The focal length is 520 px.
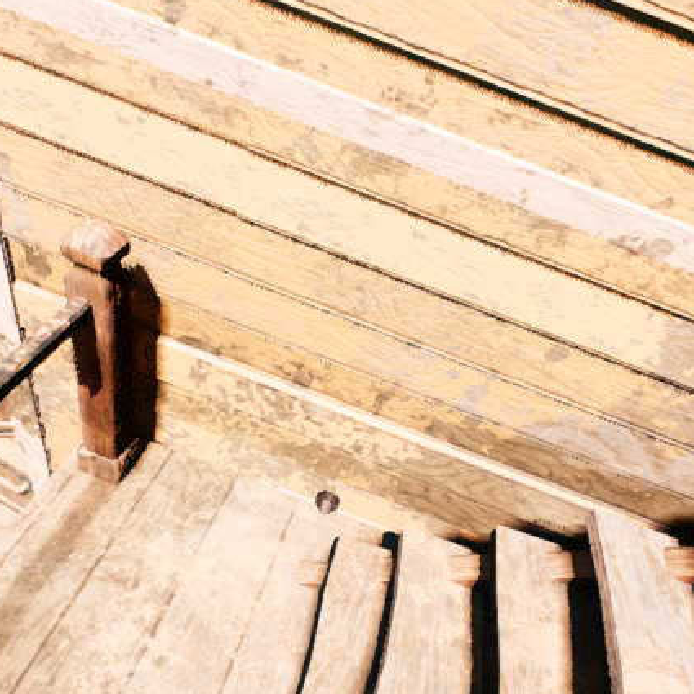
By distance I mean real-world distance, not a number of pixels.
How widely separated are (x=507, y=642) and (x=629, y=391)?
0.91 meters

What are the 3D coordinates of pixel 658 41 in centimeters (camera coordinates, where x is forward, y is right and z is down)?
(127, 68, -66)

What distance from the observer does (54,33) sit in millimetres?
1546

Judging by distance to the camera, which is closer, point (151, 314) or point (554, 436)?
point (554, 436)

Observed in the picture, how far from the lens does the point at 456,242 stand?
5.33ft

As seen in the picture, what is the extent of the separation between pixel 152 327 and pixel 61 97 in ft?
2.67

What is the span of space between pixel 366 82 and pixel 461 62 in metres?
0.24

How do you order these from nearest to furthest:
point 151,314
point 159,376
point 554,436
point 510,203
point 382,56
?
point 382,56 → point 510,203 → point 554,436 → point 151,314 → point 159,376

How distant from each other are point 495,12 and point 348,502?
1914 millimetres

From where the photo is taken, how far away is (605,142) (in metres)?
1.40

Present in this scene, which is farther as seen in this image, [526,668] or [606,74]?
[526,668]

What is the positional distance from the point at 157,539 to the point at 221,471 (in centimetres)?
45

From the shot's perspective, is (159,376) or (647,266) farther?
(159,376)

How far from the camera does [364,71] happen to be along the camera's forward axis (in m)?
1.43

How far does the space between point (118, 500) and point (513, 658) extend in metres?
1.66

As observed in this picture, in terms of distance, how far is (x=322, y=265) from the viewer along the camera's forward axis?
5.80ft

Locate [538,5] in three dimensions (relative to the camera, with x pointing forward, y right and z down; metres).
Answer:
(1.28, 0.42, -0.74)

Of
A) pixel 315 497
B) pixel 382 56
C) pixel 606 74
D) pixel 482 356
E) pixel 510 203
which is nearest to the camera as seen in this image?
pixel 606 74

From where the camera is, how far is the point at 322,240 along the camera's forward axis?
170 cm

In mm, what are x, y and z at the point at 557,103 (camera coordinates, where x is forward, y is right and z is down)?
(1361, 504, -572)

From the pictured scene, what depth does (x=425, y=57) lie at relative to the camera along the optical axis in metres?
1.37

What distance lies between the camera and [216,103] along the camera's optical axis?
61.0 inches

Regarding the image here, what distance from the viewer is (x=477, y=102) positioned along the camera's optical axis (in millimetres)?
1412
